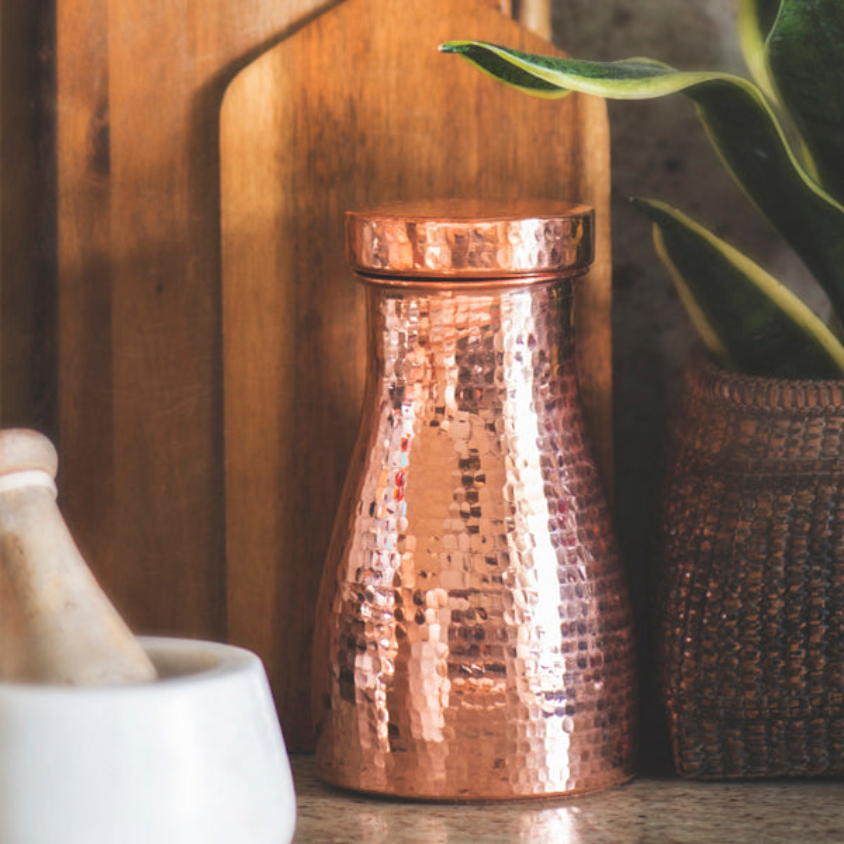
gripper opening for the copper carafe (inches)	4.0
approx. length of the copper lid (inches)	3.6
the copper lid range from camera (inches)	28.3
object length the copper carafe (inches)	8.7
